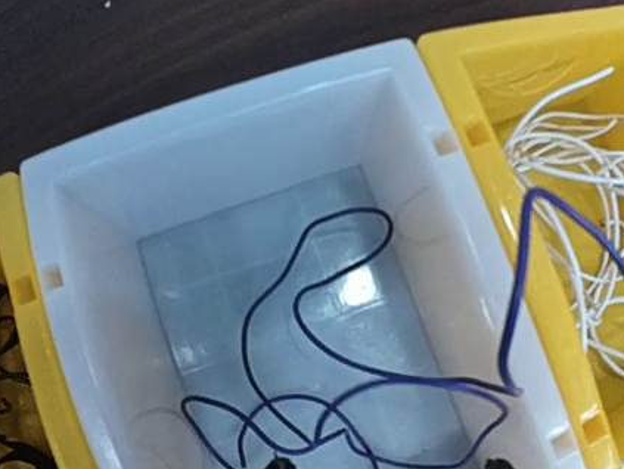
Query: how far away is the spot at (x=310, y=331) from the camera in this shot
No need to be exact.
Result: 8 in
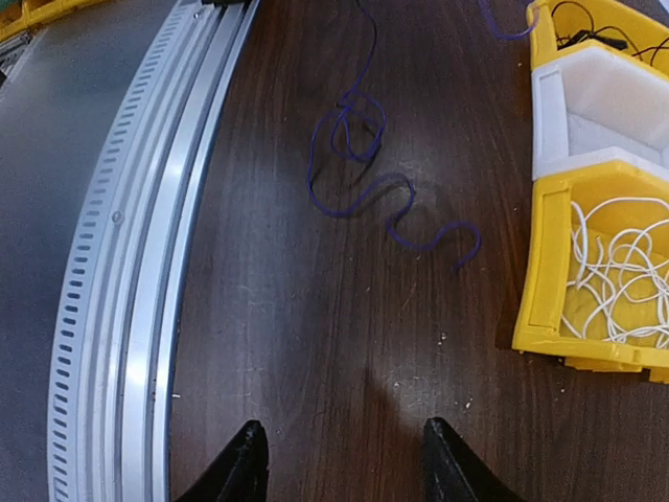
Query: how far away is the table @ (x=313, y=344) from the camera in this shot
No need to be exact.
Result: 9 in
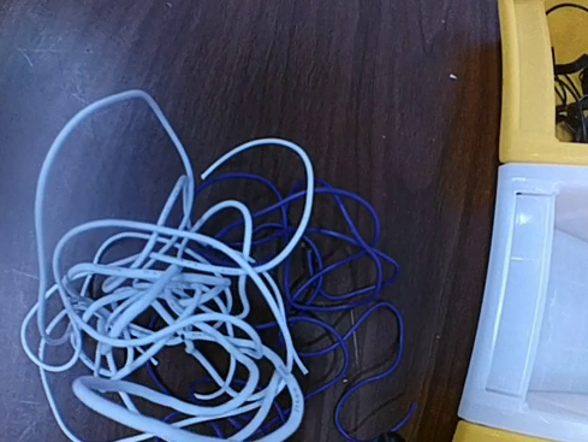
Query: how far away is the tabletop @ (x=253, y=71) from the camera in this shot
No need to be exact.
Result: 7 in
